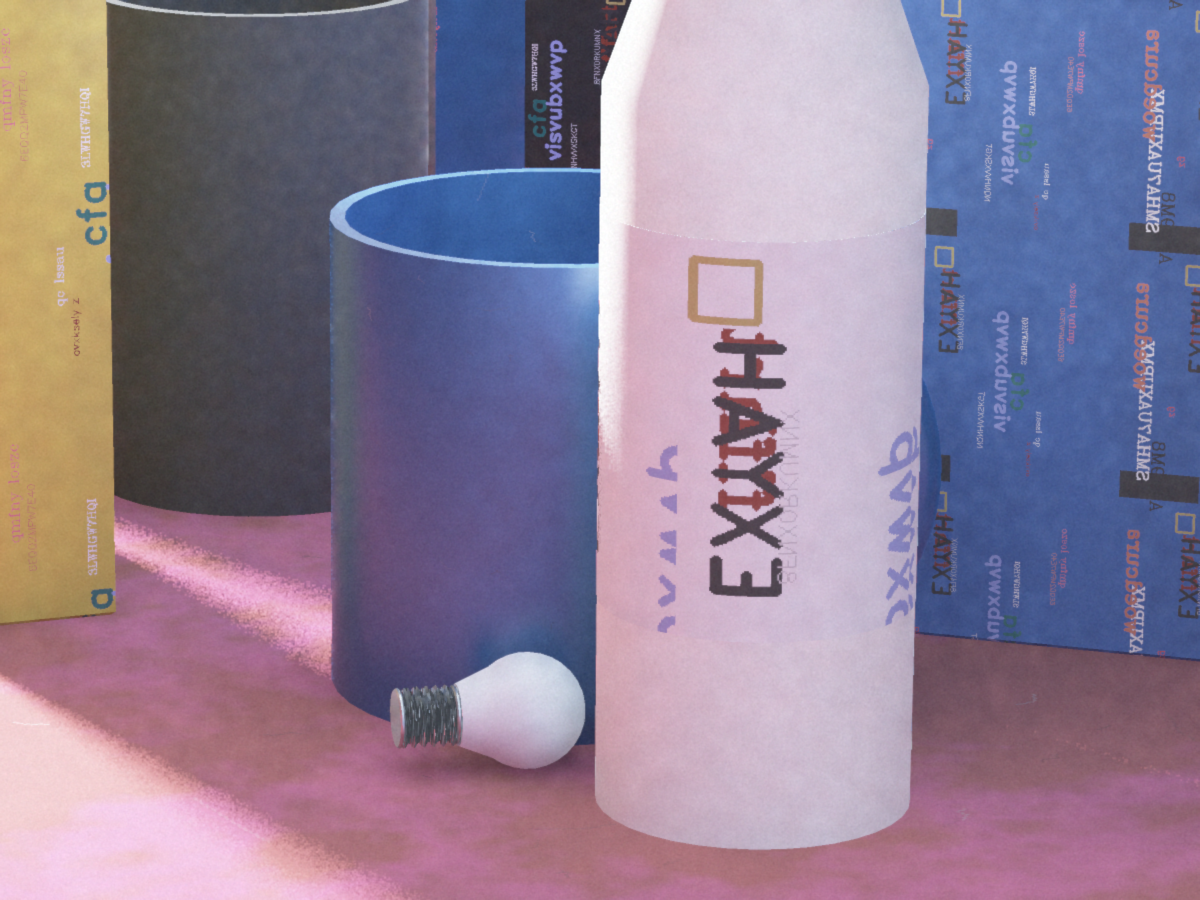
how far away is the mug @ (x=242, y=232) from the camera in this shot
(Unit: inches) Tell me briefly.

Its depth is about 44.9 inches.

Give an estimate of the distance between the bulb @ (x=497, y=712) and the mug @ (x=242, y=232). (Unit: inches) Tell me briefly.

7.9 inches or so.

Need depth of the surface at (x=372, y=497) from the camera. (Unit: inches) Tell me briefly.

I'd estimate 39.7 inches.

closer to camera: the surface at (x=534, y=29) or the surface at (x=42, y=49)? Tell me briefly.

the surface at (x=42, y=49)

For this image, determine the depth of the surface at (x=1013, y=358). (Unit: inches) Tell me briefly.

Estimated at 41.5 inches.

